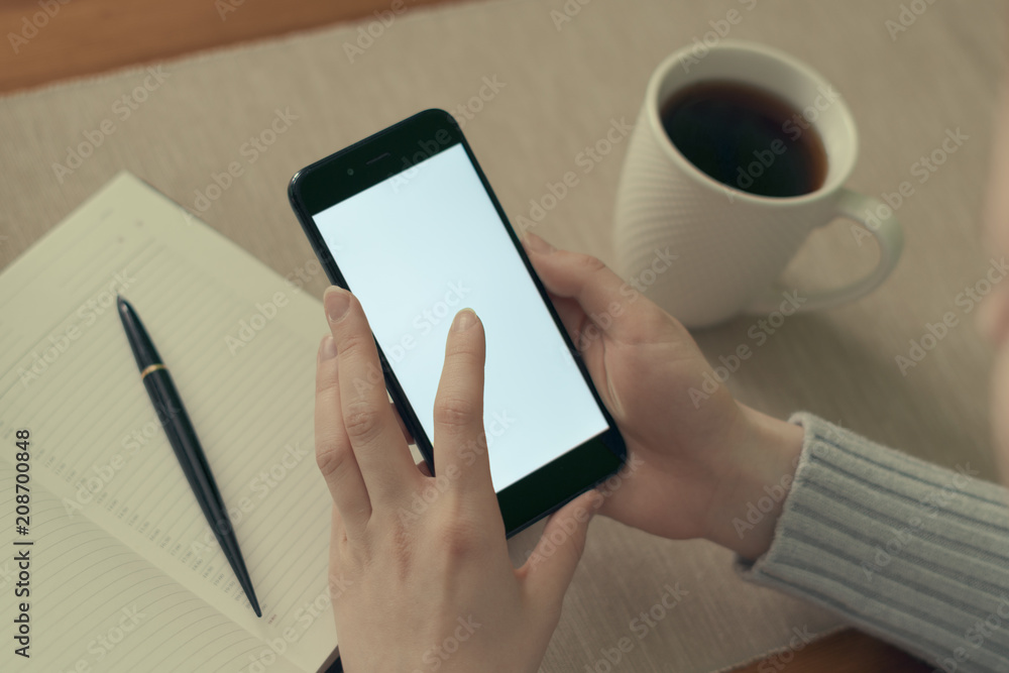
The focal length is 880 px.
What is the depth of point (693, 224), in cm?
33.4
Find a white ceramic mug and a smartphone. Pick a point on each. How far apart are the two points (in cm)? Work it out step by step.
White ceramic mug: at (730, 216), depth ≈ 32.3 cm
Smartphone: at (448, 266), depth ≈ 34.4 cm
Offset across the image ≈ 10.6 cm
Depth offset = 34.4 − 32.3 = 2.1 cm
Total distance = √(offset across the image² + depth offset²) = √(10.6² + 2.1²) = 10.8 cm
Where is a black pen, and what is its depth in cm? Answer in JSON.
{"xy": [183, 443], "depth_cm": 32.3}
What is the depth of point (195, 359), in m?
0.342
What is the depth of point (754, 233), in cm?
32.8
